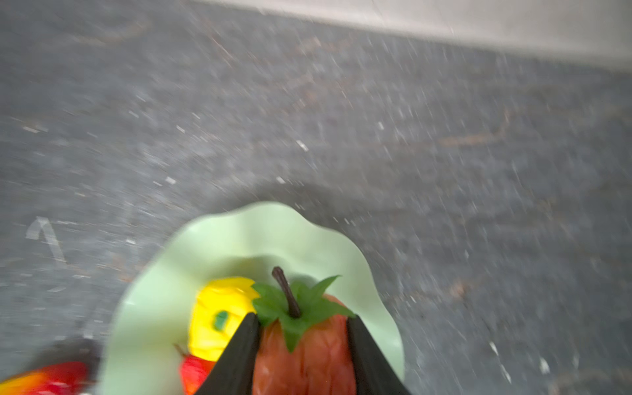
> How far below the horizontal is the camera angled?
72 degrees
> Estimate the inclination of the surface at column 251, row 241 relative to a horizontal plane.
47 degrees
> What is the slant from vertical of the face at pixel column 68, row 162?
90 degrees
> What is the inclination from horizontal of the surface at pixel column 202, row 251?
40 degrees
